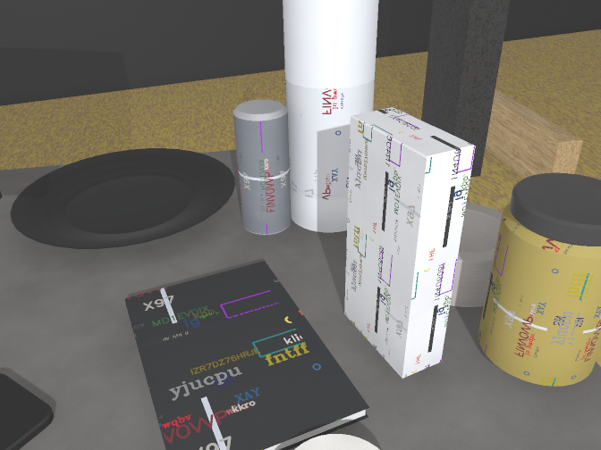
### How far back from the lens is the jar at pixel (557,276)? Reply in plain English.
The jar at pixel (557,276) sits 13.1 inches from the camera.

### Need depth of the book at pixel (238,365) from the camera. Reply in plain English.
The estimated depth of the book at pixel (238,365) from the camera is 15.4 inches.

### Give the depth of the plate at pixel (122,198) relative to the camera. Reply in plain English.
The plate at pixel (122,198) lies at roughly 25.1 inches from the camera.

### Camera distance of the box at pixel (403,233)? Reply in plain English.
The camera sees the box at pixel (403,233) at a depth of 13.5 inches.

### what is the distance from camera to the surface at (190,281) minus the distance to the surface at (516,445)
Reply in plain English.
The front-to-back separation from the surface at (516,445) back to the surface at (190,281) is 5.4 inches.

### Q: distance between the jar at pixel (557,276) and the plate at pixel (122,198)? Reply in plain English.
The actual distance between the jar at pixel (557,276) and the plate at pixel (122,198) is close to 19.1 inches.

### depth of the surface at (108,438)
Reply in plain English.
The depth of the surface at (108,438) is 13.8 inches.

